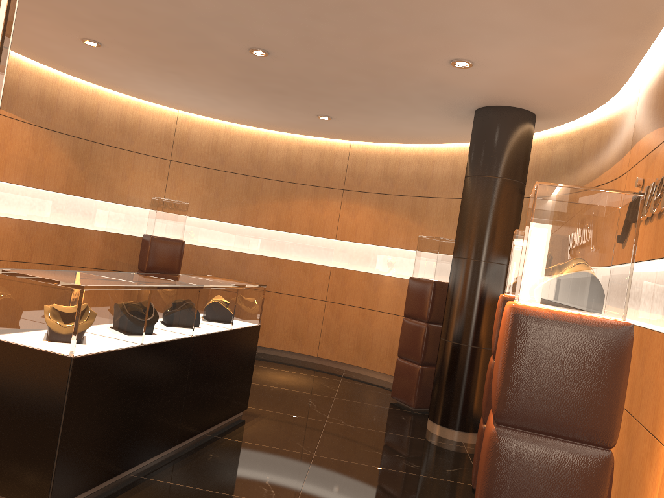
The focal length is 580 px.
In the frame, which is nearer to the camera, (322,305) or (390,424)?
(390,424)

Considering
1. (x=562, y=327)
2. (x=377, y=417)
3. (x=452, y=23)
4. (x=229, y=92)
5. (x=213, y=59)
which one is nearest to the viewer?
(x=562, y=327)

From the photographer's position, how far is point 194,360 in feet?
13.9

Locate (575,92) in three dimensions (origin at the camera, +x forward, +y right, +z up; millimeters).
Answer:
(4968, 2104, 1353)

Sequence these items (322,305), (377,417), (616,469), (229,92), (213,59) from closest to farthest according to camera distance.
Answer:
(616,469) → (213,59) → (377,417) → (229,92) → (322,305)

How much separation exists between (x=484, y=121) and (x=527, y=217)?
339cm

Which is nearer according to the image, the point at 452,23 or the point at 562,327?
the point at 562,327

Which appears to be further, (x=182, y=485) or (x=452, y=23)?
(x=452, y=23)

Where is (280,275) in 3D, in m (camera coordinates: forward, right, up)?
(8.61, -0.77, -0.40)

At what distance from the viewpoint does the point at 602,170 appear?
521 centimetres

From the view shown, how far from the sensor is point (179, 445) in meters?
4.27

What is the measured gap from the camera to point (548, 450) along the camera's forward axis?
7.28 ft

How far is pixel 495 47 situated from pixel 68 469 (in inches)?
155

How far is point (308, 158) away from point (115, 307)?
18.7 feet

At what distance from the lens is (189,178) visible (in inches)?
330

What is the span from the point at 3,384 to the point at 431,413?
4.00 meters

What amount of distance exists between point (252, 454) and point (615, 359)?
2.99 m

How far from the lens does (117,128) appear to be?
779 cm

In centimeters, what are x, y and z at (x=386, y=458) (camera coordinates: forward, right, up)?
(476, 45, -173)

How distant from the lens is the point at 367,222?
8.33 meters

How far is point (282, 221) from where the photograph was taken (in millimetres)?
8630

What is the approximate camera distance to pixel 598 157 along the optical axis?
5.36m

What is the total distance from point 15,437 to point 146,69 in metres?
4.49
